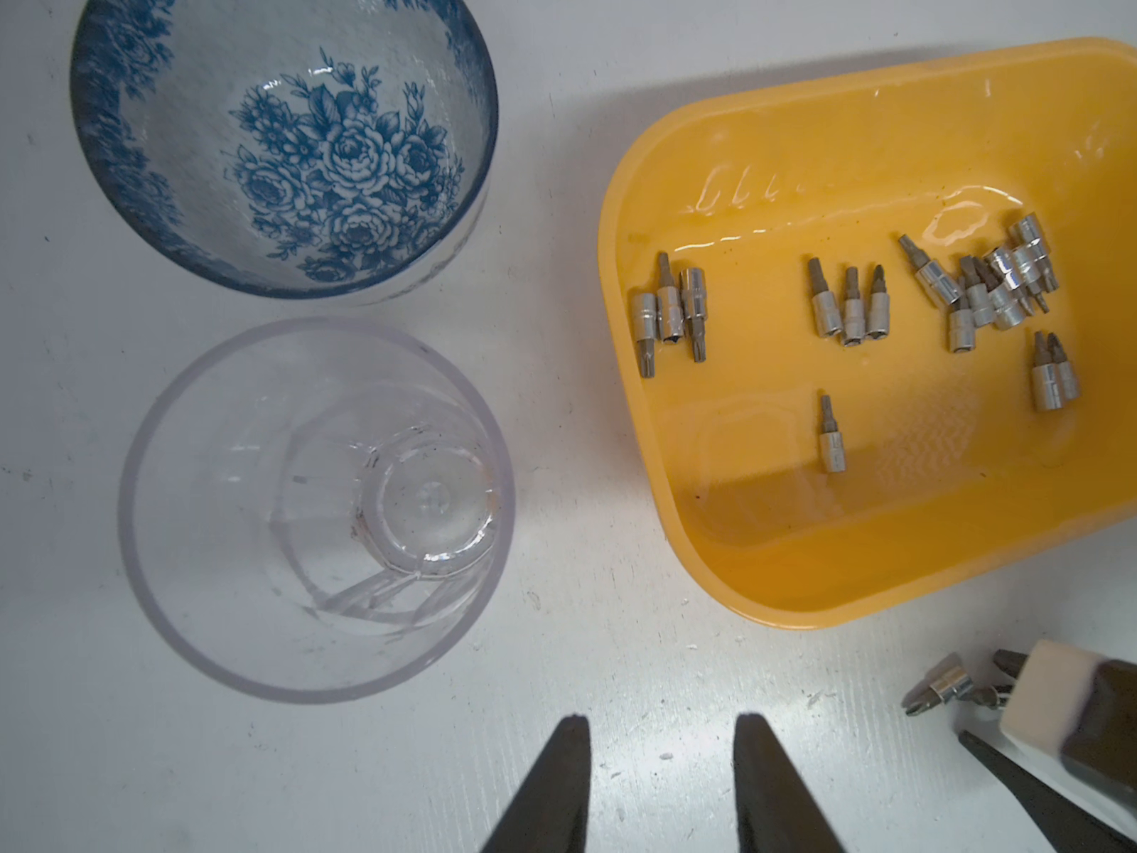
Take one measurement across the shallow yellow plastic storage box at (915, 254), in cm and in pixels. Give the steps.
Real size ≈ 17.0 cm
Edge pixels: (868, 71), (995, 566)
Size in pixels = √((995 − 868)² + (566 − 71)²) = 511 px
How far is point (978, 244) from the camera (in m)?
0.24
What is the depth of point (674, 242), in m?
0.22
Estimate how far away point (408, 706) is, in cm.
19.5
